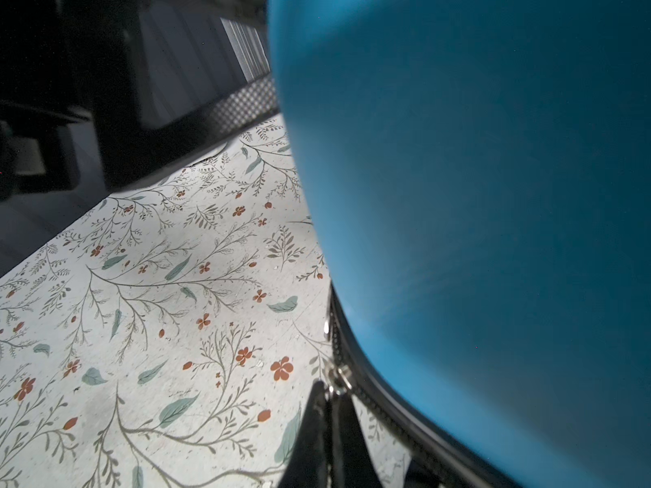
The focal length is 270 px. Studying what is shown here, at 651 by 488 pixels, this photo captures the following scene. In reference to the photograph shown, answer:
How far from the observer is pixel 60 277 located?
35.7 centimetres

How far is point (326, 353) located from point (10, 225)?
0.55 meters

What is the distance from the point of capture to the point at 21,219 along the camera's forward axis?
43.7 cm

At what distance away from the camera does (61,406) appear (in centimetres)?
23.8

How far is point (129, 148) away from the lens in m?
0.08

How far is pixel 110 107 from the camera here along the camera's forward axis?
0.248 feet

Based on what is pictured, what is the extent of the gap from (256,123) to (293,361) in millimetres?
171

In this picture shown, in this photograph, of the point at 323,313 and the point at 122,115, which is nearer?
the point at 122,115

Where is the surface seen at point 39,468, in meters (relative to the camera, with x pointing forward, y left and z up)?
(0.211, 0.213, -0.157)

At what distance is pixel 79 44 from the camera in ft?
0.24

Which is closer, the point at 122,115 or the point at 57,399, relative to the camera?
the point at 122,115

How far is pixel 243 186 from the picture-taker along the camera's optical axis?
14.63 inches

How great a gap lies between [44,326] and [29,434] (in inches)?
4.66

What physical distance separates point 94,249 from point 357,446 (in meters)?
0.45

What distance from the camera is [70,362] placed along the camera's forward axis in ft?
0.87

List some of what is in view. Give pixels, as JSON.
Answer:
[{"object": "shell", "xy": [525, 212]}]

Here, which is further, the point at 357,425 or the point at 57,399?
the point at 57,399

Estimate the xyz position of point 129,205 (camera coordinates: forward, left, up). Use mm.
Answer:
(424, 299, 56)
